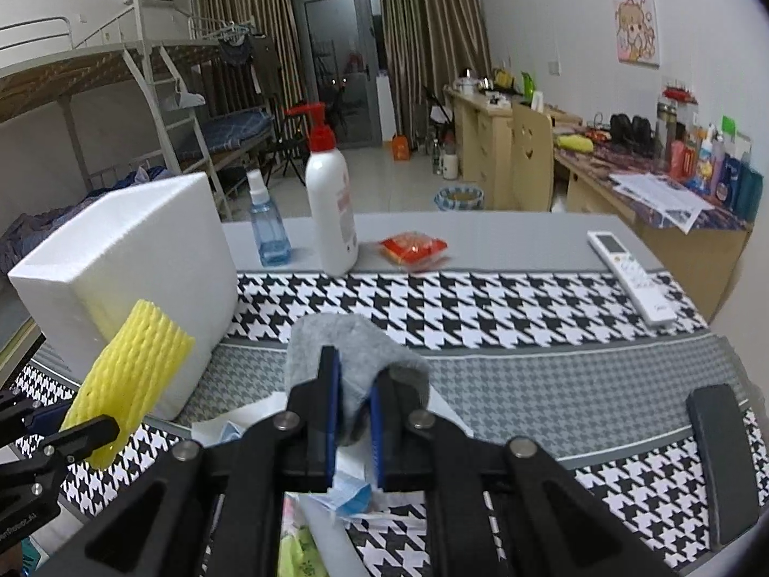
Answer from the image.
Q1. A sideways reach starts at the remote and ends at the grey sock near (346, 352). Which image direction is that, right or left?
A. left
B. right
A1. A

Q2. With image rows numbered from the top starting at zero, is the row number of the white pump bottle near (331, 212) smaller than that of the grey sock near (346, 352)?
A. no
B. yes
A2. B

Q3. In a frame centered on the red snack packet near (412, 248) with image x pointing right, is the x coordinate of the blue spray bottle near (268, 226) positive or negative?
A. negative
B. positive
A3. A

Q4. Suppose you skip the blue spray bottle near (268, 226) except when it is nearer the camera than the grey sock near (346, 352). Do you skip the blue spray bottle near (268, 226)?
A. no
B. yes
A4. B

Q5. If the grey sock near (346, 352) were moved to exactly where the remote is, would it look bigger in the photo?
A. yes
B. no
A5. B

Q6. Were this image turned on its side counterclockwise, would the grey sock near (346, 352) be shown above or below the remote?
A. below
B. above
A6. A

